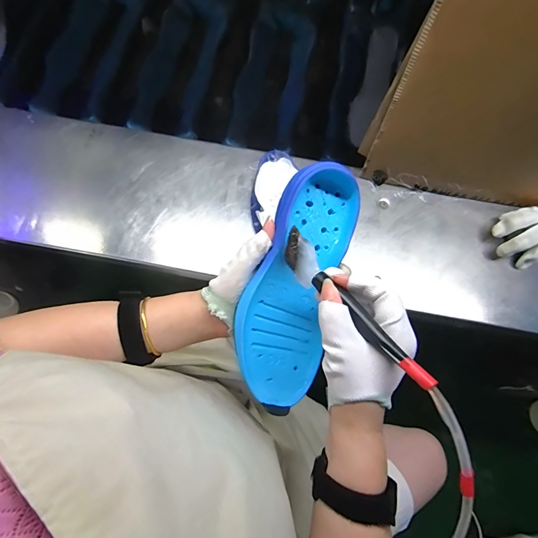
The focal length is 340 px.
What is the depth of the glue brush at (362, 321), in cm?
27.9
